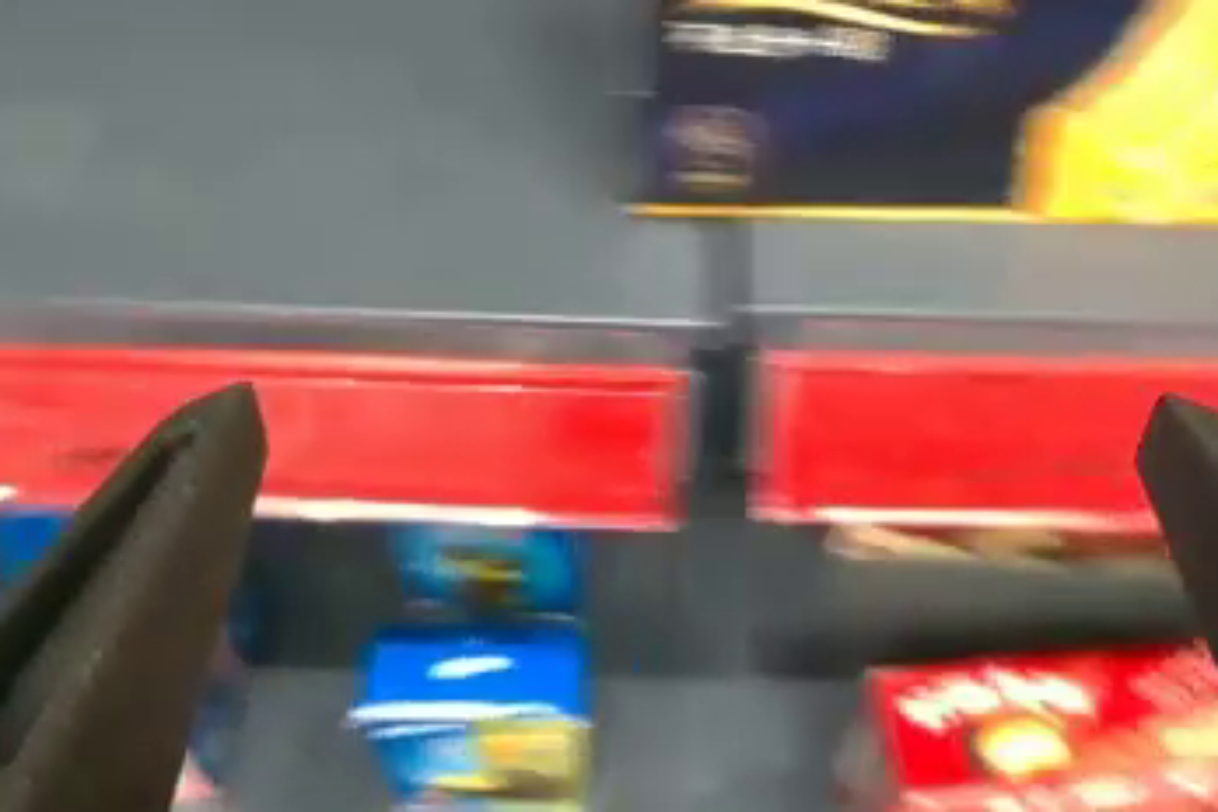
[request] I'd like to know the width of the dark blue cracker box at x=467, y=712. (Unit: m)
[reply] About 0.098 m, judging by the image.
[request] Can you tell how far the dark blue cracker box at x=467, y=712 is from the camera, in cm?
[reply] 47.2 cm, roughly.
